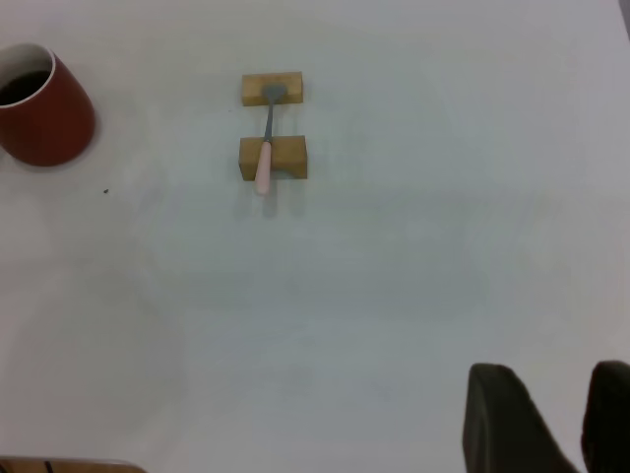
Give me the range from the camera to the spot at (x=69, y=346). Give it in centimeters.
51.2 cm
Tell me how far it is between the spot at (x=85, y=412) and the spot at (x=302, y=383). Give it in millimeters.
175 mm
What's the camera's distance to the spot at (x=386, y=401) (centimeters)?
47.6 cm
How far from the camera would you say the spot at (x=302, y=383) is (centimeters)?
48.6 cm
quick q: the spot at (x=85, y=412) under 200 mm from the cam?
No
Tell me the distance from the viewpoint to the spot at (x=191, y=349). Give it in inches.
19.9 in
